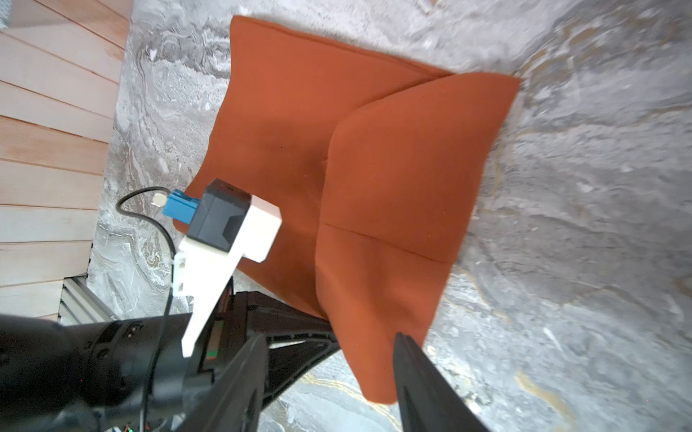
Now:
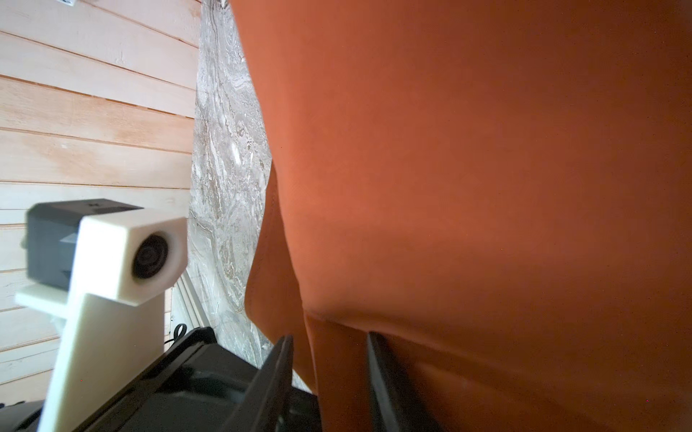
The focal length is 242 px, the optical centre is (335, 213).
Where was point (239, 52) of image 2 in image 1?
[169, 94]
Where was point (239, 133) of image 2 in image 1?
[167, 150]
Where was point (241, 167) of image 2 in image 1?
[169, 175]
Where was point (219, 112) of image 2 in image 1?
[145, 135]
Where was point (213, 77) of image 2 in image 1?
[138, 108]
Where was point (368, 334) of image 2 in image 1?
moved
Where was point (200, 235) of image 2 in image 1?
[114, 243]
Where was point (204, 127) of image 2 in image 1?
[124, 148]
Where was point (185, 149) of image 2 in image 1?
[91, 169]
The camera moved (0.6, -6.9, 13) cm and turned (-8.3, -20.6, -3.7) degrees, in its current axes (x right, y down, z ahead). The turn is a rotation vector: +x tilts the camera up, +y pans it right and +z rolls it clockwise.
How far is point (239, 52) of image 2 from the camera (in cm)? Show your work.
Same point in image 1: (169, 94)
Lens distortion: small, but non-square pixels can throw off triangulation
Depth by eye ≈ 25.5 cm
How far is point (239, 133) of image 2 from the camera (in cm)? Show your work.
Same point in image 1: (167, 150)
Lens distortion: small
Corrected for the turn = (167, 150) rotated by (8.3, 20.6, 3.7) degrees = (274, 117)
Disparity in x = 274 - 239 = 35 px
Pixels from centre = 274 - 335 = -61 px
Depth = (focal length × move right - pixels from centre × move ahead) / disparity = (242 × 0.6 - (-61) × 13) / 35 = (145.2 - (-793)) / 35 = 938.2 / 35 = 26.8 cm
